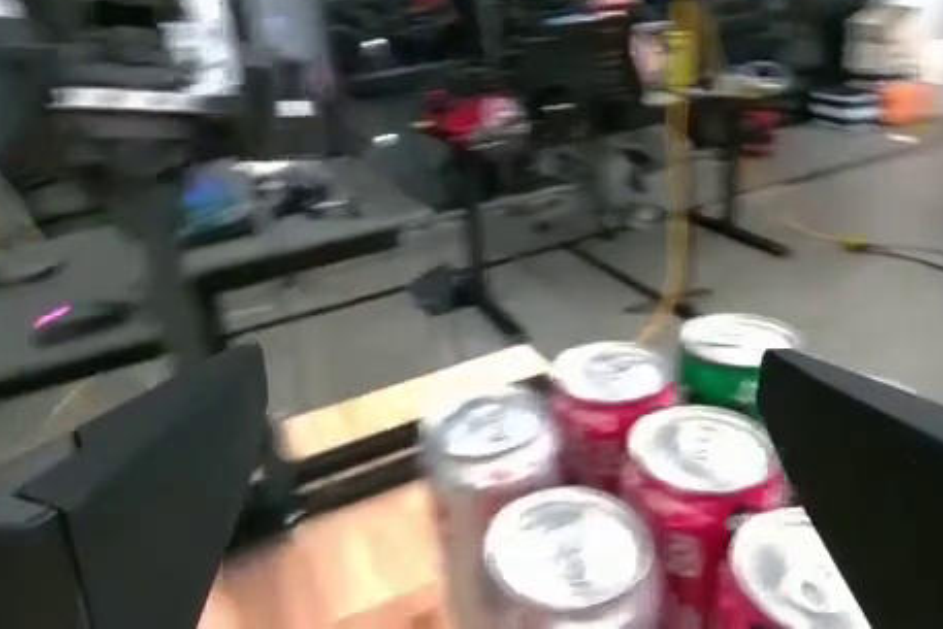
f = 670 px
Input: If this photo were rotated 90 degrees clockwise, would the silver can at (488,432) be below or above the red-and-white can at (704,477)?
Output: above
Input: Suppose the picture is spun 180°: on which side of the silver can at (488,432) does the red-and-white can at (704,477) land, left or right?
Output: left
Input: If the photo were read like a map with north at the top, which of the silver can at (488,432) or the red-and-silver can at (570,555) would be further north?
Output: the silver can
